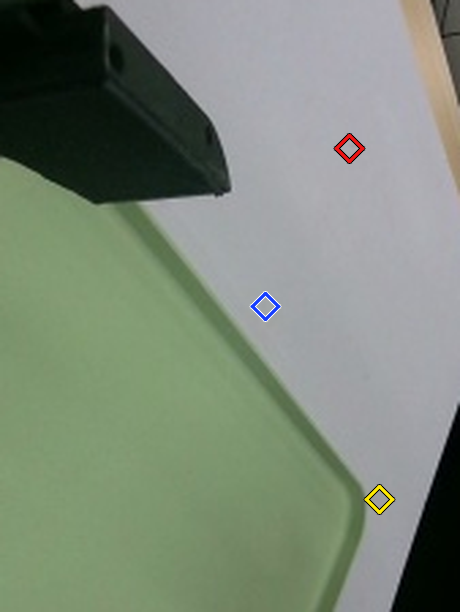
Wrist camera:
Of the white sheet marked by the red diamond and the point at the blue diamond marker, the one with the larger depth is the white sheet marked by the red diamond.
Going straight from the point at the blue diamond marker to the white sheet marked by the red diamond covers 14cm.
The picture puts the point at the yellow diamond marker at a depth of 48cm.
